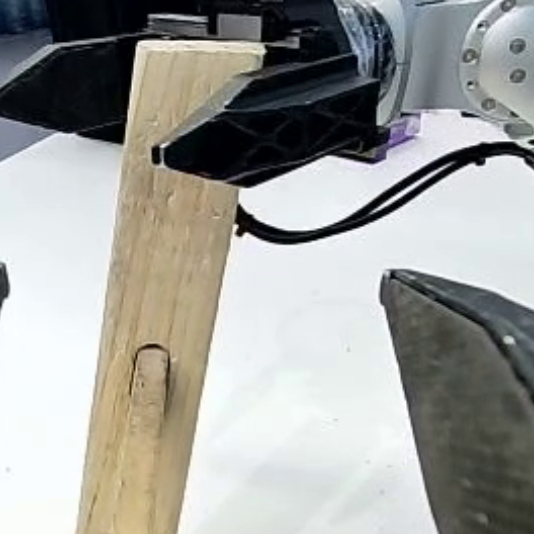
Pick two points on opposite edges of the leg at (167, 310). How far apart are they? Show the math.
Actual size ≈ 3.7 cm
Edges: (106, 300), (213, 318)
Size in the image = √((213 - 106)² + (318 - 300)²) = 109 px
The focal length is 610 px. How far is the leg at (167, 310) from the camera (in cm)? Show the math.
Depth = focal length · actual size / size in the image = 610 · 3.7 / 109 = 20.7 cm
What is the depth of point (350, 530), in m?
0.31
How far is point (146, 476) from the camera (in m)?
0.21
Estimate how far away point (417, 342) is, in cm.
9.0
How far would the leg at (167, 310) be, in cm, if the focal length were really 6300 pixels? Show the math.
Depth = focal length · actual size / size in the image = 6300 · 3.7 / 109 = 213.9 cm
